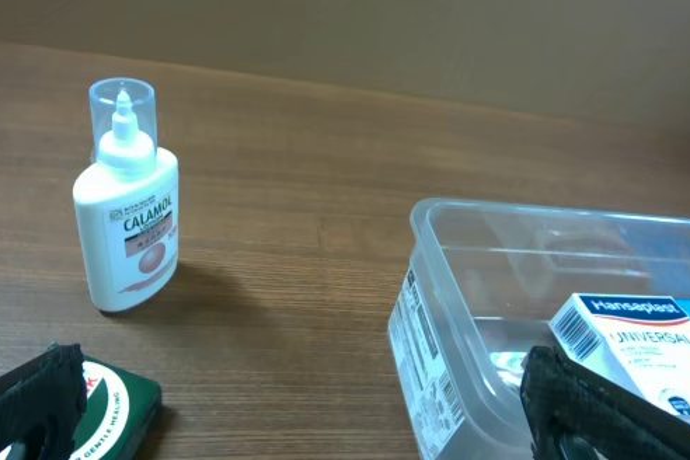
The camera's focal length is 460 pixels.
To sit at the horizontal centre of the frame, the container at pixel (504, 258) should move left.
To reach the container at pixel (504, 258), the white Calamol bottle would have to move horizontally in the image, toward the right.
The way the white Calamol bottle must go, vertically in the frame, to land at the container at pixel (504, 258) is down.
